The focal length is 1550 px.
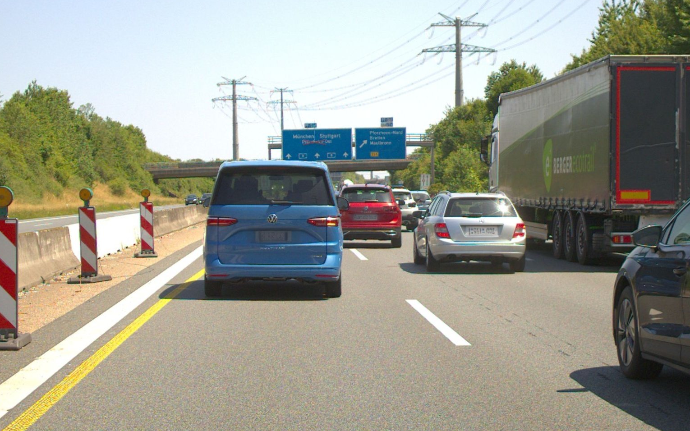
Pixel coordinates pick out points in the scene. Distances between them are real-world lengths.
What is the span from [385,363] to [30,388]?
124 inches

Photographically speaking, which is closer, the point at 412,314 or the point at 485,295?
the point at 412,314

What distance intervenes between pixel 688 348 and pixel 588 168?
20.7 meters

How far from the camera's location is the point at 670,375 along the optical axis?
38.3 ft

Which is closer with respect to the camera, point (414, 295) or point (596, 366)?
point (596, 366)

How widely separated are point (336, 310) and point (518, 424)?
29.3 ft

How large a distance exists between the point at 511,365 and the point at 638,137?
14.9m

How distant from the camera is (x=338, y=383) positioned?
39.3ft

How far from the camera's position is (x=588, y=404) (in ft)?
35.4

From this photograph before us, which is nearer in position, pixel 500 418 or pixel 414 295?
pixel 500 418

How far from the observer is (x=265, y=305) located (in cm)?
1935

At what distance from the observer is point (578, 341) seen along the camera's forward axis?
1520cm

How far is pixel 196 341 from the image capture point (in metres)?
14.9

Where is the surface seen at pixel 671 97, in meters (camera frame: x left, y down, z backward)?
(-5.73, -2.07, -27.19)

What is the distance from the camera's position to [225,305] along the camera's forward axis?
19.3m

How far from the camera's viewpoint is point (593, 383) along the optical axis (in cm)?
1199

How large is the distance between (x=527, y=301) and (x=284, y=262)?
3.24 meters

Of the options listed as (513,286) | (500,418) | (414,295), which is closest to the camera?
(500,418)

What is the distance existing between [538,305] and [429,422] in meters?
9.83

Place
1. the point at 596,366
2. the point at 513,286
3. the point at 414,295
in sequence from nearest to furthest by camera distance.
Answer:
the point at 596,366 → the point at 414,295 → the point at 513,286

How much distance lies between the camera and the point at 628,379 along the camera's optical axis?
12.1 metres

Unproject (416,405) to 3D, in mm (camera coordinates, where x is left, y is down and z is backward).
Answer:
(-489, 1305, -10685)

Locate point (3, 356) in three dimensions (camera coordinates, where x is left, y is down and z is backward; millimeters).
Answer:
(3073, 1266, -13909)
